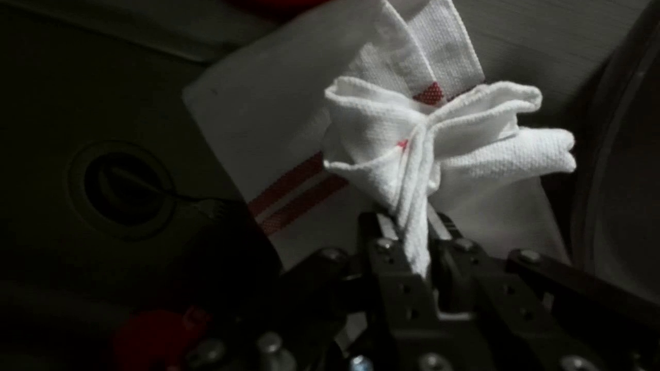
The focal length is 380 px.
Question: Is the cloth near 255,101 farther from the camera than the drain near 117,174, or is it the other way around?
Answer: drain

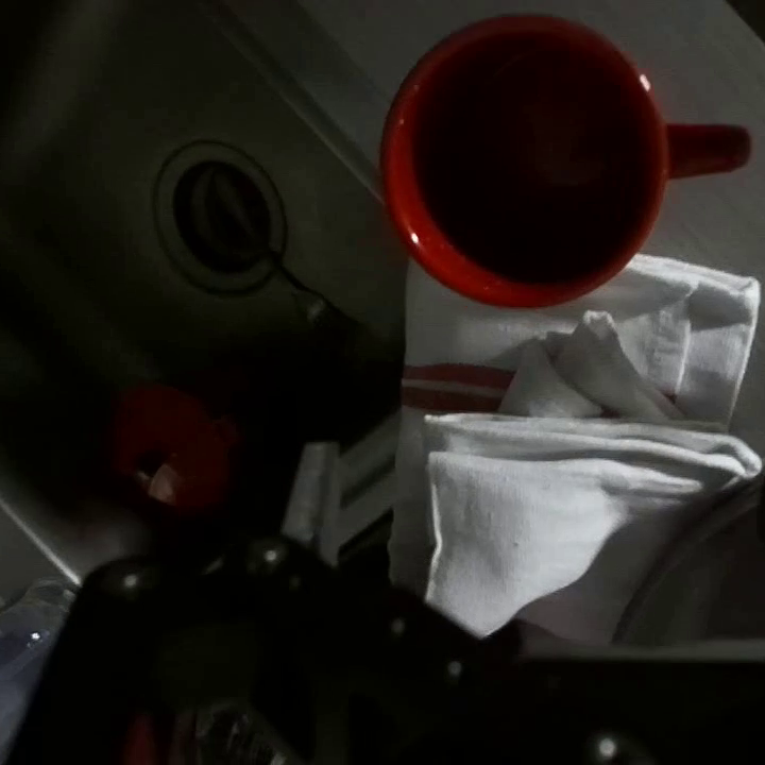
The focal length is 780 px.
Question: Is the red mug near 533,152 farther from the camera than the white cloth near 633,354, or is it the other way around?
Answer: white cloth

